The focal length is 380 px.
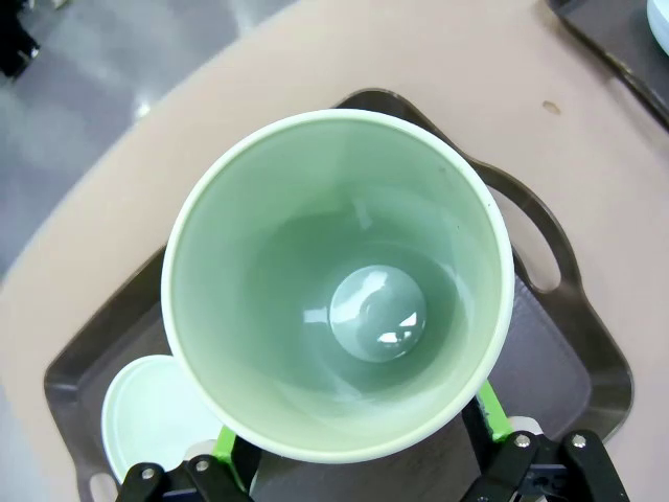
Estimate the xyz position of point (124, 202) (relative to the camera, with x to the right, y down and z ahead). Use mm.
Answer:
(-190, -49, 307)

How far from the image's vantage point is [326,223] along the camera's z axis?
14.0 centimetres

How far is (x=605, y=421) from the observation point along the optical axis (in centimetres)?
18.1

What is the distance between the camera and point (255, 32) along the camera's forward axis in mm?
319

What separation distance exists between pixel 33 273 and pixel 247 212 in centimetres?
36.7

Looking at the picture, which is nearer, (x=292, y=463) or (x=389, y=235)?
(x=389, y=235)

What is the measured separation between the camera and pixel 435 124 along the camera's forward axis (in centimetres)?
26.3

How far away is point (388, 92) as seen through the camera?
9.67 inches

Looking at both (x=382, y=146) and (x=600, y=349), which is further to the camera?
(x=600, y=349)

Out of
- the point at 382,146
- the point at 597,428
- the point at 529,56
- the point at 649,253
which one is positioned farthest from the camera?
the point at 529,56

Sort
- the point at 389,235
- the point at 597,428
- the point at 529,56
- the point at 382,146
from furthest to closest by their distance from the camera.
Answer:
the point at 529,56 > the point at 597,428 > the point at 389,235 > the point at 382,146

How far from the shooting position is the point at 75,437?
0.833 ft

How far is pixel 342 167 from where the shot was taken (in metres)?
0.11

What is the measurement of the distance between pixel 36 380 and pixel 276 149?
391mm

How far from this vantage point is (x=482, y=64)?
26.6cm

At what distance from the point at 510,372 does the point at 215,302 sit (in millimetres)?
191

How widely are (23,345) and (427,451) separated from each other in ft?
1.35

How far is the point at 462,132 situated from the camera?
0.845ft

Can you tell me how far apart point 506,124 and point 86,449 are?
0.44 m

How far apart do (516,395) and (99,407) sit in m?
0.33

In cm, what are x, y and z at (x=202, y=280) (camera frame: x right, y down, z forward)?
(-3.8, 0.7, 10.5)

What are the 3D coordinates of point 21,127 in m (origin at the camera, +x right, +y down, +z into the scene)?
(-1.964, -0.815, 1.691)

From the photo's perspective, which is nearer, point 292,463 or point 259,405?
point 259,405
